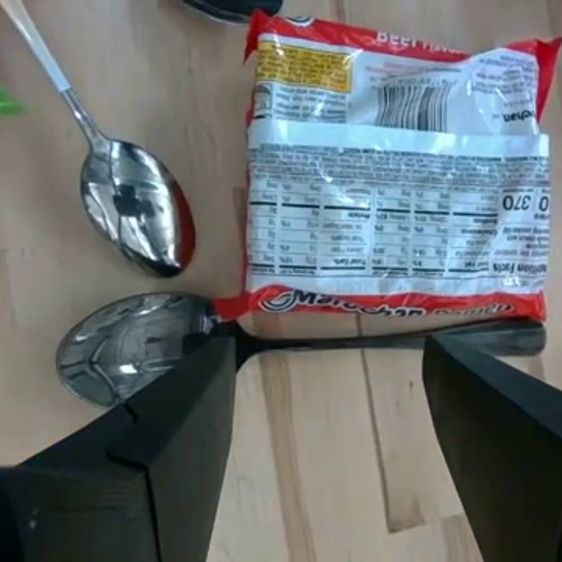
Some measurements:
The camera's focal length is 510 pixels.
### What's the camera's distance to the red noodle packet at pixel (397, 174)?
Looks like 0.188 meters.

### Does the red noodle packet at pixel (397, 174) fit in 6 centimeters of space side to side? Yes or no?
No

